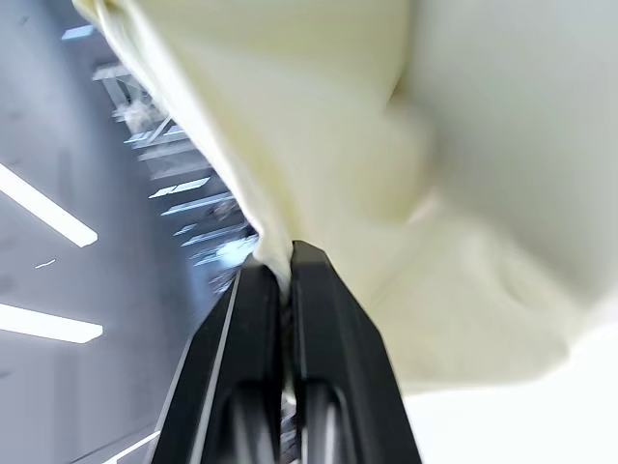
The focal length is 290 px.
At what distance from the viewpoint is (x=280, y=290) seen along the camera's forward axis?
0.224 ft

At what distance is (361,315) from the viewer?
62mm

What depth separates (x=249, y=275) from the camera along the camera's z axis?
0.069m

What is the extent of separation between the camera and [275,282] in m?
0.068

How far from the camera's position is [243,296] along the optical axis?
0.064 meters

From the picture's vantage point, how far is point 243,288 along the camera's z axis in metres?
0.065

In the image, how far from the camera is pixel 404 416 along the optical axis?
0.052 meters

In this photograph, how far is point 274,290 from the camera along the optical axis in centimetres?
6.7
